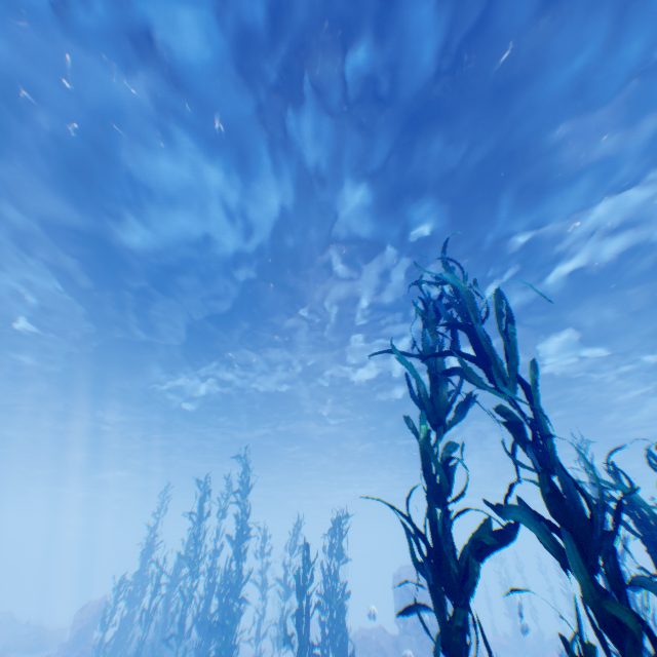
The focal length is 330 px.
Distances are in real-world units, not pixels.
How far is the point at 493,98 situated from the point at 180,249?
10.3 metres

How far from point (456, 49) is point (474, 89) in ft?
3.22

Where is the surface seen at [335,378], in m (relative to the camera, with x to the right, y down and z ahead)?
(0.37, 2.79, 18.42)

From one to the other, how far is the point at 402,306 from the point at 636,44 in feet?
29.9

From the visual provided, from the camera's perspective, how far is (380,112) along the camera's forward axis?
8.14 meters

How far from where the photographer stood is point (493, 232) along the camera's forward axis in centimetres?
1079

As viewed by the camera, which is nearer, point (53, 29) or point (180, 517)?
point (53, 29)

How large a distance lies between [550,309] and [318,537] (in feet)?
259

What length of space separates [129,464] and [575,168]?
3947cm

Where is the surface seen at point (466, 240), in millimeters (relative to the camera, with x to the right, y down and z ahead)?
(4650, -2956, 11062)

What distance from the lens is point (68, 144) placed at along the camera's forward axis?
8875 millimetres

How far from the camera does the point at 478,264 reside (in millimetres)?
11852

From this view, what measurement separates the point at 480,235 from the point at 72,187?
12818mm

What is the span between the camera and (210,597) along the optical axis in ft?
40.0

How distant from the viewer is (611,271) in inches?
472

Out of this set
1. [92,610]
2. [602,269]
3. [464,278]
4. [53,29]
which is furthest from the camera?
[92,610]

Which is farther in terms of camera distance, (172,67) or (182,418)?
(182,418)

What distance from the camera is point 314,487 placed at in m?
38.1

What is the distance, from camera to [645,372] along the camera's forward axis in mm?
17297

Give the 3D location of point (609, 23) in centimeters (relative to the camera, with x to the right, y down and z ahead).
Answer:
(581, -632, 680)

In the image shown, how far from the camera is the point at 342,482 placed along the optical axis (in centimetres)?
3641

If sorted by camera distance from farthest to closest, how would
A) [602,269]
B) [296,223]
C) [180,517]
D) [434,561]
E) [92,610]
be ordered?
[180,517]
[92,610]
[602,269]
[296,223]
[434,561]
